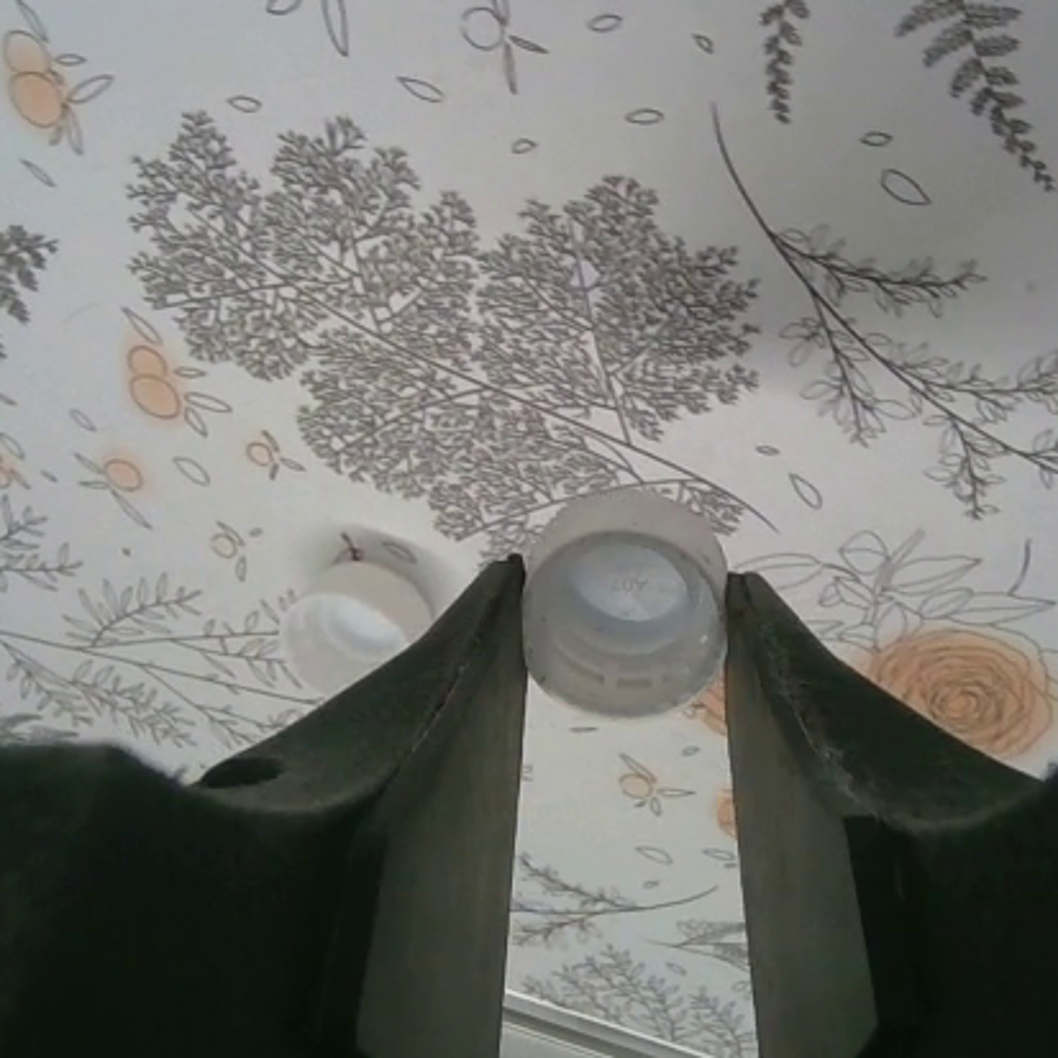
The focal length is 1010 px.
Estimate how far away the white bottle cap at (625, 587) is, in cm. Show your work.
Physical size ~ 3.2 cm
Endpoints: (625, 493), (625, 716)
Size in pixels = 716 - 493 = 223 px
Depth = focal length * physical size / size in pixels = 1010 * 3.2 / 223 = 14.5 cm
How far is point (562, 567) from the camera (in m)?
0.142
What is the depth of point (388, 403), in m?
0.200
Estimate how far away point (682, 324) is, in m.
0.181
